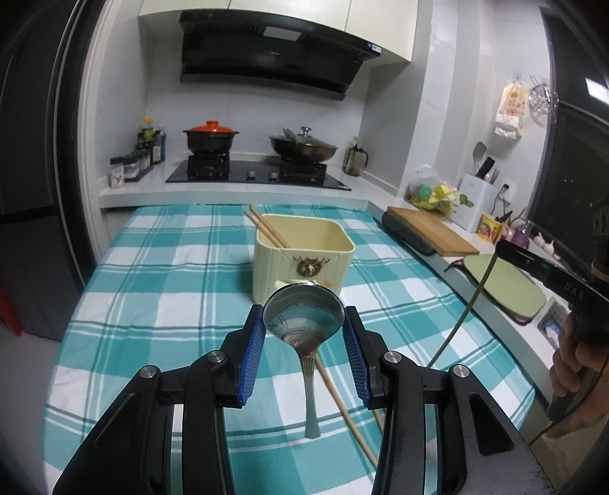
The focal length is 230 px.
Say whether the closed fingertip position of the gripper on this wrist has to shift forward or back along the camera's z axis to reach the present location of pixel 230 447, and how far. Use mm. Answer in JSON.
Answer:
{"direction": "forward", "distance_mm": 55}

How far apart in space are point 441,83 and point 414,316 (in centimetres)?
108.5

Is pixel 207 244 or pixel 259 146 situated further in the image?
pixel 259 146

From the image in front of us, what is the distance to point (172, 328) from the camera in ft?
1.026

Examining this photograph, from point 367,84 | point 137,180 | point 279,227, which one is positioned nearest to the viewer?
point 279,227

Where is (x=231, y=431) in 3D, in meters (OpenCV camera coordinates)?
(-0.082, 0.208, 0.204)

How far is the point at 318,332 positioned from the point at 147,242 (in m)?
0.546

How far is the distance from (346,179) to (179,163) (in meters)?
0.859

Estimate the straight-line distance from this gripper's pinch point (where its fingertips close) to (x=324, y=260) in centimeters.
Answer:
23.4

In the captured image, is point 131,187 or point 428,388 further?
point 131,187

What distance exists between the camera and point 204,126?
81.4cm

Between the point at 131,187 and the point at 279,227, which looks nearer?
the point at 279,227

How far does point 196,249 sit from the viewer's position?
19.83 inches

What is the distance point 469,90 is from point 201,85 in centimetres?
131.9

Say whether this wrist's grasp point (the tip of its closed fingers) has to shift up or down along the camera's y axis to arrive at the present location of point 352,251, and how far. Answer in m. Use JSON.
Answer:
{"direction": "up", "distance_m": 0.036}

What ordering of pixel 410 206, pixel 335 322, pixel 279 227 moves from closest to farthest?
pixel 335 322, pixel 279 227, pixel 410 206

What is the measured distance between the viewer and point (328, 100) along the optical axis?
1143 millimetres

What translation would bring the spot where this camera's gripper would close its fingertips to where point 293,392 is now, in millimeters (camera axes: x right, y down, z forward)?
(-12, 149, 139)

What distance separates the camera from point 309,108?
1147 millimetres

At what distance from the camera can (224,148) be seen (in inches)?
34.80

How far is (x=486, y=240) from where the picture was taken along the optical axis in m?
0.800

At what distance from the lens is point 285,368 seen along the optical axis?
0.301m

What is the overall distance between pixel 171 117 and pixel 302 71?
2.320 ft

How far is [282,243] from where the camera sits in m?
0.419

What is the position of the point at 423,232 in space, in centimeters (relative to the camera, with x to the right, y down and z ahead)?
(36.6, -6.1, 64.3)

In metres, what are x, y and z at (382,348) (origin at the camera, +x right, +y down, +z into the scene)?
(0.032, 0.039, 0.085)

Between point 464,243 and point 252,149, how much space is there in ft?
3.683
